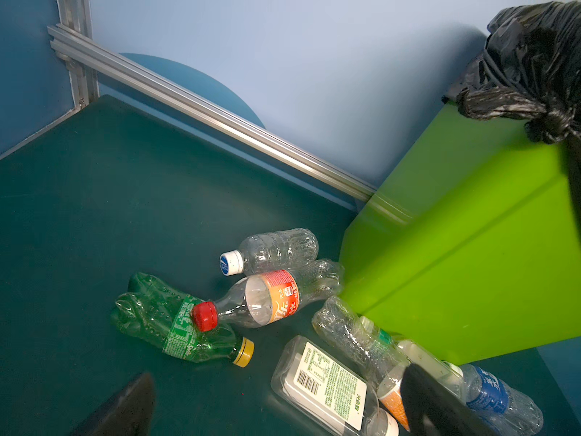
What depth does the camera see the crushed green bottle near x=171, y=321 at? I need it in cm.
23.3 cm
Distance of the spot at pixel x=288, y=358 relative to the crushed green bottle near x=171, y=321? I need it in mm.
139 mm
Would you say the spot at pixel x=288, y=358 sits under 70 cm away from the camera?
yes
